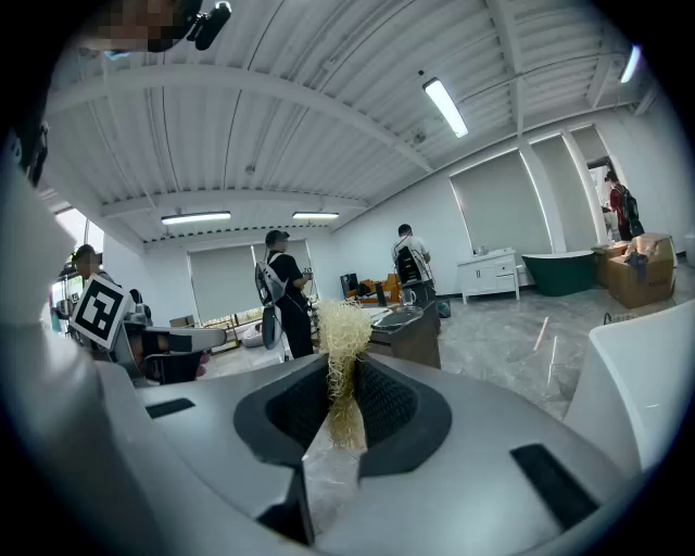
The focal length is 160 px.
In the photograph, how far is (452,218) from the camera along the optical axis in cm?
301.0

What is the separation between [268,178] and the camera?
2349 mm

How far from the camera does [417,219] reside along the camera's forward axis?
3.581 meters

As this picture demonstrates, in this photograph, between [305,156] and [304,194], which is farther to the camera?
[304,194]

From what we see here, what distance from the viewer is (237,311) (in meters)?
3.899

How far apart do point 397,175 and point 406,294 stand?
3.284 meters

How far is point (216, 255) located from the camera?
3692 mm

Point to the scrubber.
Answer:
[345, 325]

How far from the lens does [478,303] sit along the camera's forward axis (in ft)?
8.017

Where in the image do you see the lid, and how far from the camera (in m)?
[396,318], 0.843 m

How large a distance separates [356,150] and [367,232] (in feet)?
8.800

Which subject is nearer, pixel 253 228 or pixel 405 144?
pixel 405 144

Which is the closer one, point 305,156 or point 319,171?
point 305,156

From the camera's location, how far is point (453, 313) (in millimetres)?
2430

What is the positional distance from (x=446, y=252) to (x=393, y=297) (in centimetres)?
153.3

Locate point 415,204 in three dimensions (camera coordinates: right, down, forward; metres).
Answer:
(1.603, -1.646, 3.545)

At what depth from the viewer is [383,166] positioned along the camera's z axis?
2828mm

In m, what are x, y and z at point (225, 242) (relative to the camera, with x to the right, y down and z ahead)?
(-3.257, -0.845, 3.752)

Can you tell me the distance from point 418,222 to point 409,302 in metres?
3.142
